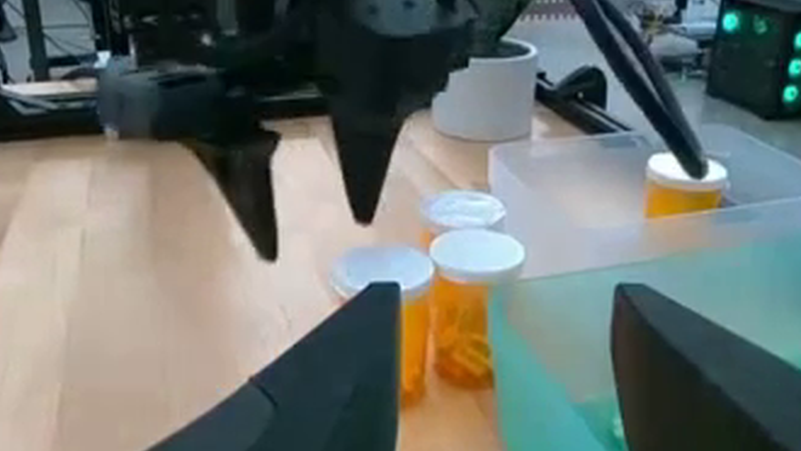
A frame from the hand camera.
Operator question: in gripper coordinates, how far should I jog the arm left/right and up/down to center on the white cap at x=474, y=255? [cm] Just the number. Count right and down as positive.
[1.0, 10.2]
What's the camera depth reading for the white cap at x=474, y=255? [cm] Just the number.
37.6
